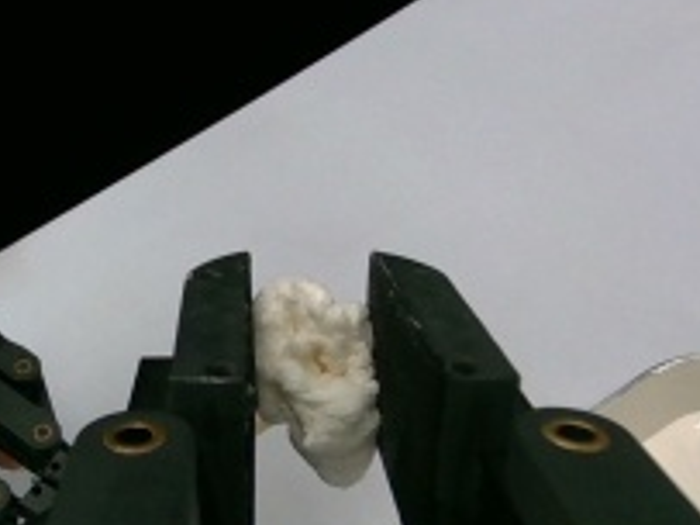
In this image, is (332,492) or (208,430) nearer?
(208,430)

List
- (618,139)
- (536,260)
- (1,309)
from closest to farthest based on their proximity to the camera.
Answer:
1. (536,260)
2. (618,139)
3. (1,309)

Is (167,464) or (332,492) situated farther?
(332,492)

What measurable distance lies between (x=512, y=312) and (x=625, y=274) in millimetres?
42

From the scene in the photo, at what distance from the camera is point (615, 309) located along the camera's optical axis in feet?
0.92

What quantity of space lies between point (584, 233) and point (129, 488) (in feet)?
0.91

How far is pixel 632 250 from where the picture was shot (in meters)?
0.30

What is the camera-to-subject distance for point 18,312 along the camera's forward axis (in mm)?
408

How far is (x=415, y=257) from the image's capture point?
0.33 m

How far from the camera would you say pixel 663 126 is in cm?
34.3

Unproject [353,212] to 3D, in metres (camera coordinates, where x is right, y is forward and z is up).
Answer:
(0.000, 0.373, 0.024)

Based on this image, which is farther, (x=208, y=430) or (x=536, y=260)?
(x=536, y=260)

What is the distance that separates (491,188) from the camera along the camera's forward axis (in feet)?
1.15

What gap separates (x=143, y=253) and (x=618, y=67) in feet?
0.86

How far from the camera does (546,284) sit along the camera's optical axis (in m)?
0.30

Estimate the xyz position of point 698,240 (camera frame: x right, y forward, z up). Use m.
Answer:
(0.124, 0.290, 0.008)

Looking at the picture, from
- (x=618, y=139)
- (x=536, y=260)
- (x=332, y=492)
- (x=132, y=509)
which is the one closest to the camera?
(x=132, y=509)

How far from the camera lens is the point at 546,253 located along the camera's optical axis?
0.31m

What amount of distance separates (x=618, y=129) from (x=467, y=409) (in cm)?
30.6

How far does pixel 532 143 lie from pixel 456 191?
0.04m

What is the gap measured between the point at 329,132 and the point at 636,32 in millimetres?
165

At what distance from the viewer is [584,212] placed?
321mm

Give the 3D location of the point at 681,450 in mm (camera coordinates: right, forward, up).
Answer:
(95, 232, -55)
